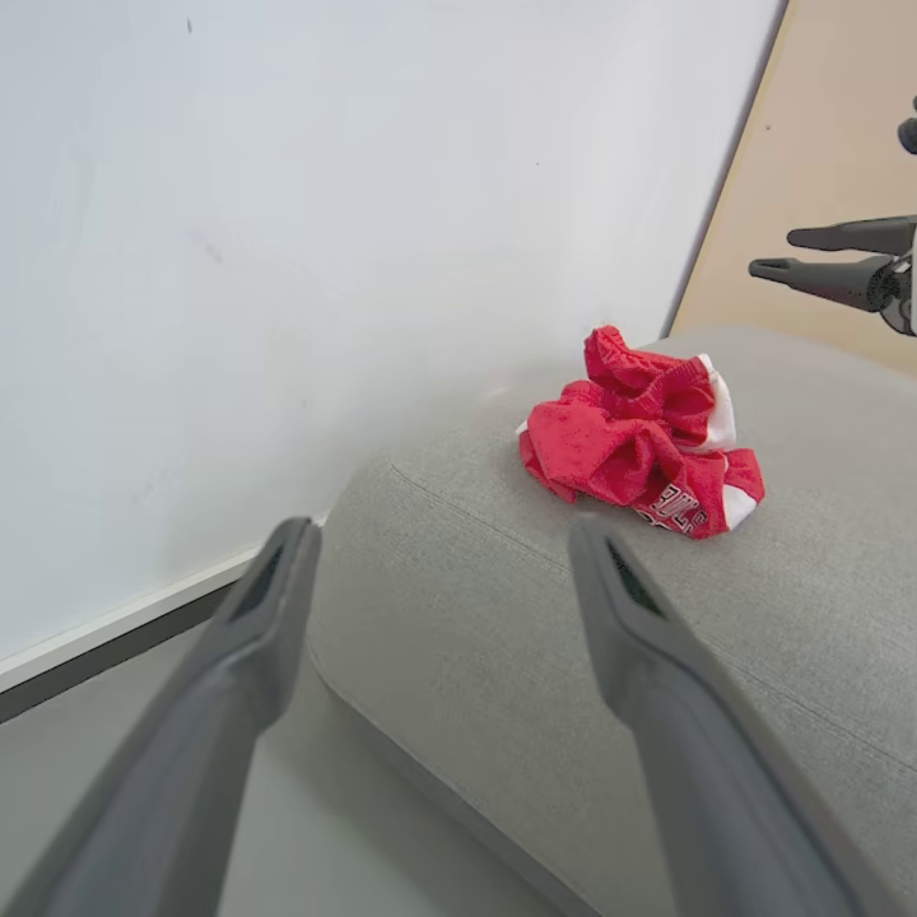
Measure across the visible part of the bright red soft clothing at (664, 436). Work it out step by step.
Real size: about 15.8 cm
Edge pixels: (549, 401), (758, 465)
Size in the image = sqrt((758 - 549)^2 + (465 - 401)^2) = 219 px
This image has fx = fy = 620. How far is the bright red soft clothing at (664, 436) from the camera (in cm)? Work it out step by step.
Depth = focal length * real size / size in the image = 620 * 15.8 / 219 = 44.7 cm
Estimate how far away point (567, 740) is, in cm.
40.8
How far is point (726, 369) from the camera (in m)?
0.739
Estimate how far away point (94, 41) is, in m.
0.411
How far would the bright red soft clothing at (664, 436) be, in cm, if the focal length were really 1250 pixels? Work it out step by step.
Depth = focal length * real size / size in the image = 1250 * 15.8 / 219 = 90.2 cm
